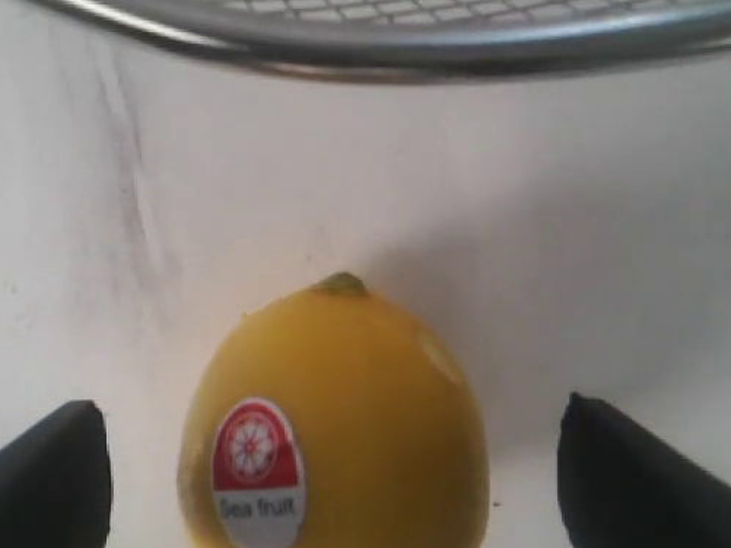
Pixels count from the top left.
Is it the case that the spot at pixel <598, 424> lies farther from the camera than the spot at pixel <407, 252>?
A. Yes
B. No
B. No
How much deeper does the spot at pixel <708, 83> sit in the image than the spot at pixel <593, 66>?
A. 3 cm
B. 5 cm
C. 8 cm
C. 8 cm
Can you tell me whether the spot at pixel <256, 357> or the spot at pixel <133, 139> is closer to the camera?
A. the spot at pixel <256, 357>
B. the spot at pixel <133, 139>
A. the spot at pixel <256, 357>
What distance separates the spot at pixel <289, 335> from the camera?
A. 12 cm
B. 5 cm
A. 12 cm
